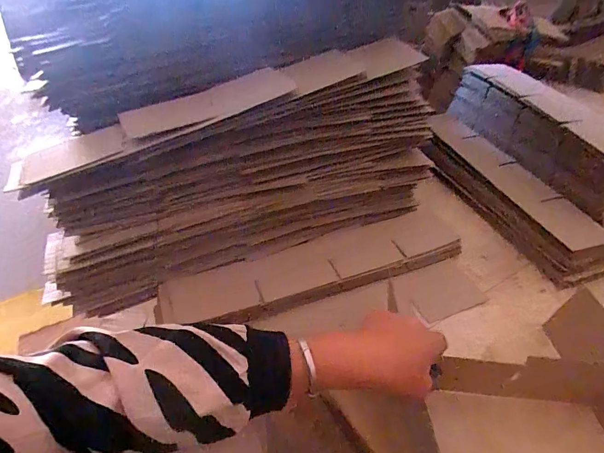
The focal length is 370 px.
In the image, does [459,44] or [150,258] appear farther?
[459,44]

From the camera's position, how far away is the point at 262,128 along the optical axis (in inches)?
21.40

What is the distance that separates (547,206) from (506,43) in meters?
0.845

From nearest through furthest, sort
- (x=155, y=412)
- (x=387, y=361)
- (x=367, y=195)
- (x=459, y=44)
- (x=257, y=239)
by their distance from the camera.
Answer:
(x=155, y=412) < (x=387, y=361) < (x=257, y=239) < (x=367, y=195) < (x=459, y=44)

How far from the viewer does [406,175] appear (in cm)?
69.1

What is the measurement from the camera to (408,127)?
667 millimetres

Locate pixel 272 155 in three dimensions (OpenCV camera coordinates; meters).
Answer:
(-0.045, -0.110, 0.569)

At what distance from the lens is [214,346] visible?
0.985 ft

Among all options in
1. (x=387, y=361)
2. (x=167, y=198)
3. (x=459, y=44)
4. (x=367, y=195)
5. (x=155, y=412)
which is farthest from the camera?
(x=459, y=44)

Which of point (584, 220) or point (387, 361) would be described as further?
point (584, 220)

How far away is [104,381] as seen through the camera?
26.0 centimetres

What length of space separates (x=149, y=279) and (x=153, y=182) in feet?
0.494

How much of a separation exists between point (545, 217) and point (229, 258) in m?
0.623

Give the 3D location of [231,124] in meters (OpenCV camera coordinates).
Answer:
(-0.099, -0.143, 0.515)

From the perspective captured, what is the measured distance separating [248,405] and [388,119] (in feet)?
1.719

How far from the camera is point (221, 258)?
0.593 metres

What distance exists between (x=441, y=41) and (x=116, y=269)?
1.205 m

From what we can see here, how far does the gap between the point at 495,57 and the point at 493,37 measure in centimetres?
7.8

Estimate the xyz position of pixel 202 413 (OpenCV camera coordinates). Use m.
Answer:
(-0.074, 0.139, 0.273)

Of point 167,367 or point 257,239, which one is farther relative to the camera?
point 257,239

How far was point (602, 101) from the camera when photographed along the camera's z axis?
1.368m

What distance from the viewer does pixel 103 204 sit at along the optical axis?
0.523 metres

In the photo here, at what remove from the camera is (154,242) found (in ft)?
1.764
